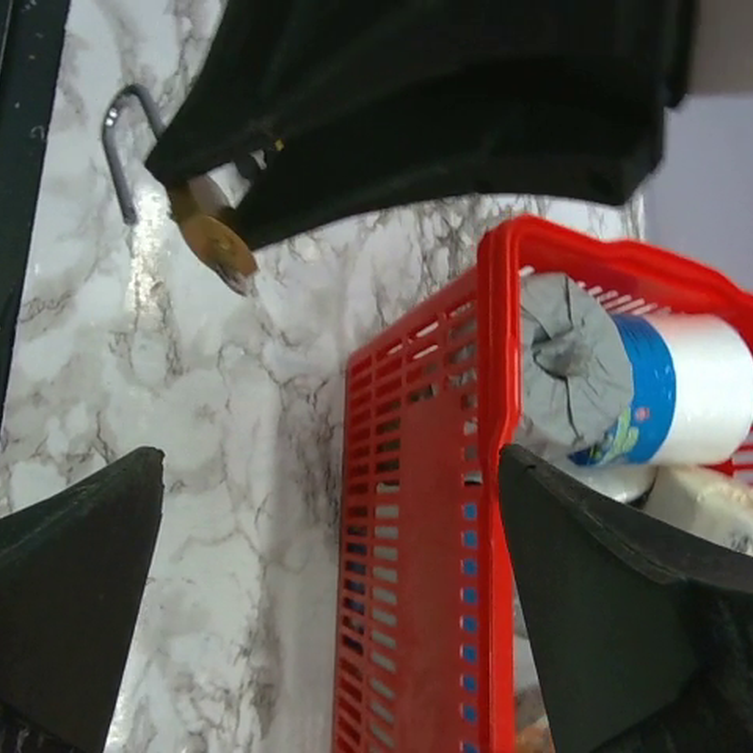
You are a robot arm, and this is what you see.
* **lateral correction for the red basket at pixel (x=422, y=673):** right by 4.9 centimeters
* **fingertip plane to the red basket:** 2.3 centimeters
